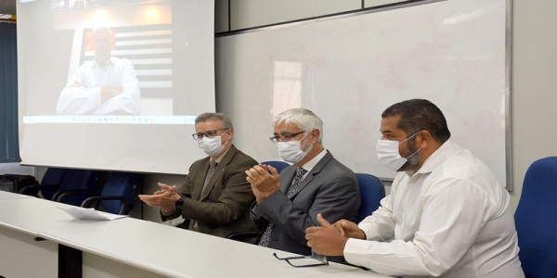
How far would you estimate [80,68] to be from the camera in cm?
484

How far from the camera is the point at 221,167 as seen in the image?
3.30 meters

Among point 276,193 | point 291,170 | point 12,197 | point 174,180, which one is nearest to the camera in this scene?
point 276,193

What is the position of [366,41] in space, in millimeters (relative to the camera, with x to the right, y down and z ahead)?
(492, -549, 3324)

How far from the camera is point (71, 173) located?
5188 millimetres

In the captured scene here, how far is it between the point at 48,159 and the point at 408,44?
3.33 metres

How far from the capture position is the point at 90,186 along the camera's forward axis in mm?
4969

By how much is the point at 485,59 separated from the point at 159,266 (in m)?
1.81

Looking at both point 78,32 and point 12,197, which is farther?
point 78,32

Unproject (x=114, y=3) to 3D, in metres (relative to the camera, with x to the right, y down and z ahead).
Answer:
(-1.30, -1.08, 4.70)

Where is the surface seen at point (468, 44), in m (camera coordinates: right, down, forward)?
(0.92, -0.46, 2.87)

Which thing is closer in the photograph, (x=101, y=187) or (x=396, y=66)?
(x=396, y=66)

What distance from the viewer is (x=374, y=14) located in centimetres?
328

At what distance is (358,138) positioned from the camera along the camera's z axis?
3.37 meters

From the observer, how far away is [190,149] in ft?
14.1

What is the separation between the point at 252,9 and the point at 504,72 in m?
1.92

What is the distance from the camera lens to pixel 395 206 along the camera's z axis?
2244mm

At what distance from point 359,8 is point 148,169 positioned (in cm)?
207

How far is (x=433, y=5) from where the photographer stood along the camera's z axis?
3.01 meters

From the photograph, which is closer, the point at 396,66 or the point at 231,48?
the point at 396,66

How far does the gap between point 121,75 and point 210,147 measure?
1.59 metres

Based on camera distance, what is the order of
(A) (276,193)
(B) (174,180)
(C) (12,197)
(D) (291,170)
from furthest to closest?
(B) (174,180) > (C) (12,197) > (D) (291,170) > (A) (276,193)

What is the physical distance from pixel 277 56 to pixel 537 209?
7.21ft
